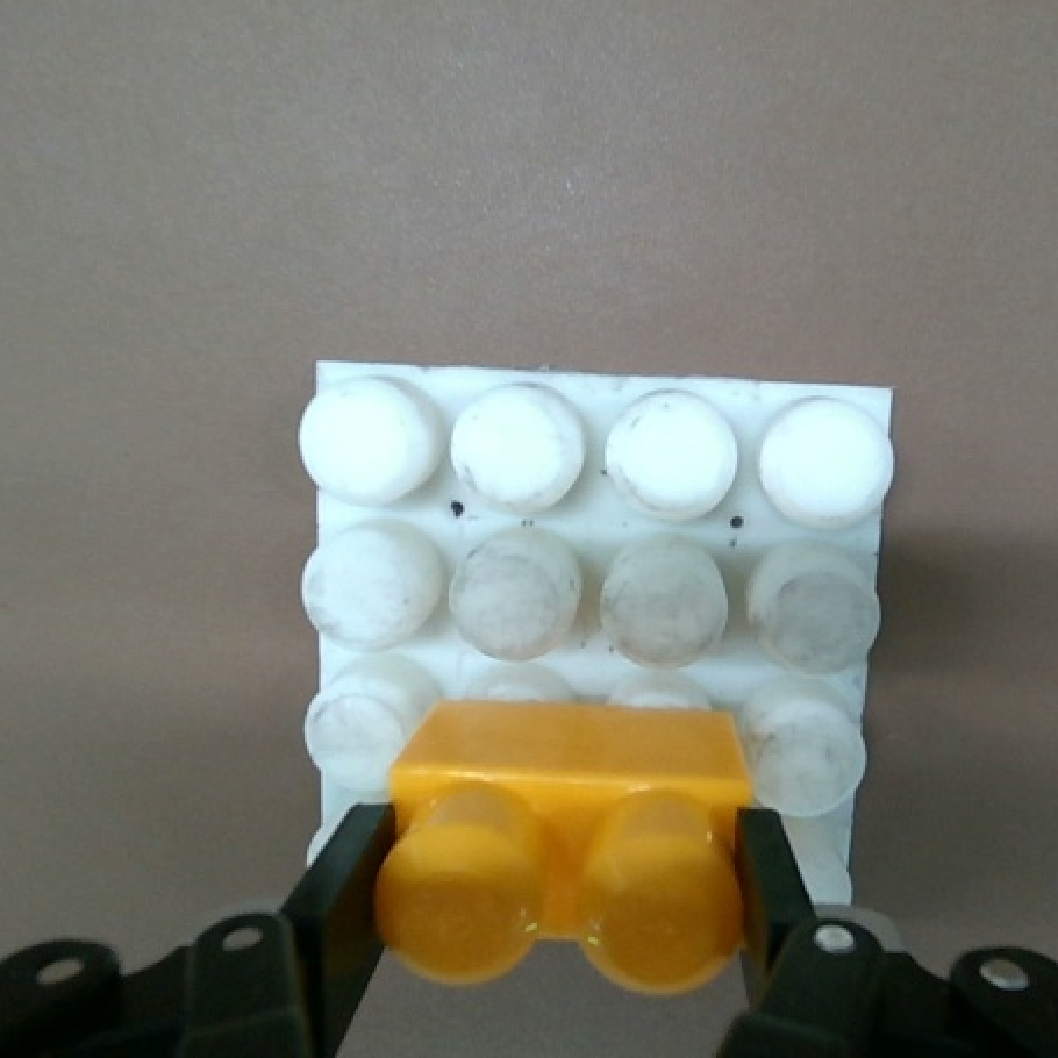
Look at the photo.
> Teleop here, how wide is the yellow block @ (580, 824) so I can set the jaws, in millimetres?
It measures about 52 millimetres.
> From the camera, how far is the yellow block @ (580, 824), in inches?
About 5.9 inches.
